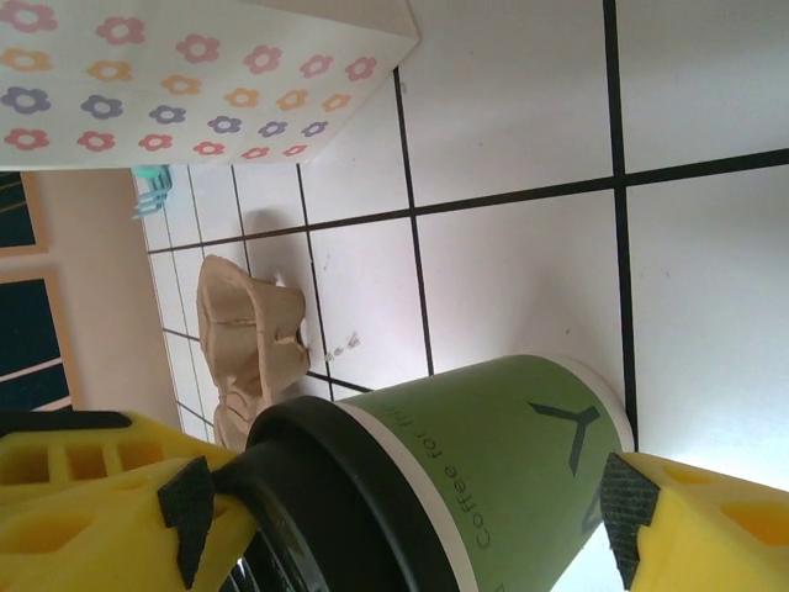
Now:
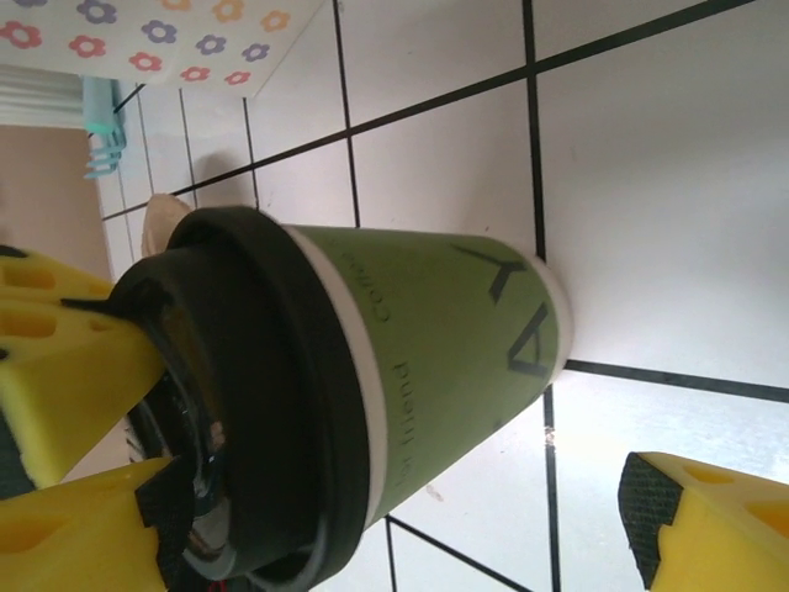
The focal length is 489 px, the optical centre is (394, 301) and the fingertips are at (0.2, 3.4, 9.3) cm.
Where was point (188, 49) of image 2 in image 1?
[250, 135]
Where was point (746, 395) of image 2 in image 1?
out of view
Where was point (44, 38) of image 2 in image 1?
[117, 141]
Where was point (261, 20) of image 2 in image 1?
[323, 103]
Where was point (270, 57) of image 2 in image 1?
[328, 130]
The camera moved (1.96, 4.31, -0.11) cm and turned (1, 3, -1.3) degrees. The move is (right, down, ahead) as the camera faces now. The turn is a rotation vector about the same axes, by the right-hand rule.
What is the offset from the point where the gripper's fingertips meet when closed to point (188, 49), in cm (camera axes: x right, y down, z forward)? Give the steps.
In image 1: (250, 135)
Lens distortion: small
Without the rotation = (250, 135) rotated by (-1, -3, 1.3) degrees = (226, 138)
Disparity in y = 138 - 49 = 89 px
Pixels from centre = 138 - 301 = -163 px
Depth = (focal length * move down - pixels from centre * move ahead) / disparity = (489 * 4.31 - (-163) * (-0.11)) / 89 = (2107.59 - 17.93) / 89 = 2089.66 / 89 = 23.5 cm
Right of the camera = (x - centre x) * depth / focal length = (188 - 394) * 23.5 / 489 = -9.9 cm
Down from the camera = (y - centre y) * depth / focal length = (49 - 301) * 23.5 / 489 = -12.1 cm
Offset = (right, down, depth) - fingertips = (-9.9, -12.1, 23.5) - (0.2, 3.4, 9.3) = (-10.1, -15.5, 14.2) cm
Would the fingertips close on that exact spot? no
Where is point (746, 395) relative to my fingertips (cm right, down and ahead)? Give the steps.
In image 1: out of view, so can't triangulate
Depth by eye ≈ 13.1 cm
Right of the camera ≈ 9.6 cm
Down from the camera ≈ 2.6 cm
Offset = (right, down, depth) - fingertips = (9.6, 2.6, 13.1) - (0.2, 3.4, 9.3) = (9.4, -0.8, 3.8) cm
Would the fingertips close on that exact spot? no
